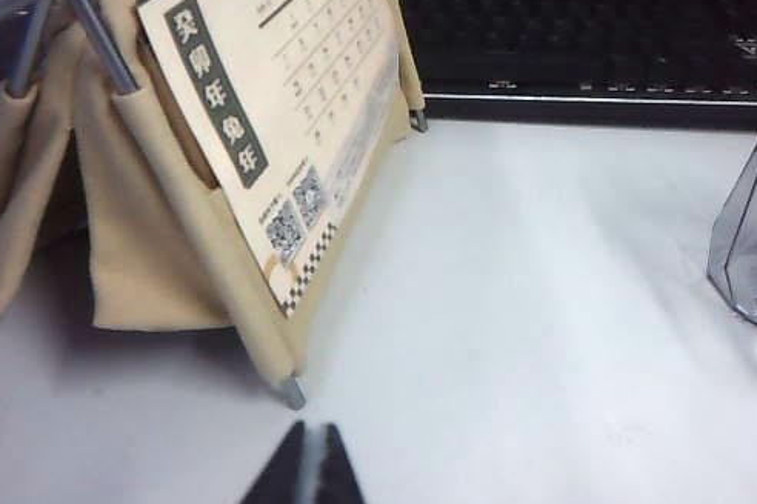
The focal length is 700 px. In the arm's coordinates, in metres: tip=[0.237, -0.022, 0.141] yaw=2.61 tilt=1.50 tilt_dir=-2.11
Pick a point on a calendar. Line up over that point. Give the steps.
Calendar: at (285, 91)
Going straight down, the gripper lands: below the image
Error right in the image: about -0.024 m
Error up in the image: about 0.160 m
Image right, in the arm's axes = (cos(yaw), sin(yaw)) = (cos(2.61), sin(2.61)) = (-0.862, 0.507)
Image up, in the arm's axes = (-sin(yaw), cos(yaw)) = (-0.507, -0.862)
Move = error right * image right + error up * image up = -0.024 * (-0.862, 0.507) + 0.160 * (-0.507, -0.862) = (-0.060, -0.150) m
Goal = tip + move = (0.237, -0.022) + (-0.060, -0.150) = (0.177, -0.172) m
Distance to move = sqrt((-0.060)^2 + (-0.150)^2) = 0.162 m
Lined up before moving (within 0.02 m)? 0.162 >= 0.02, so no
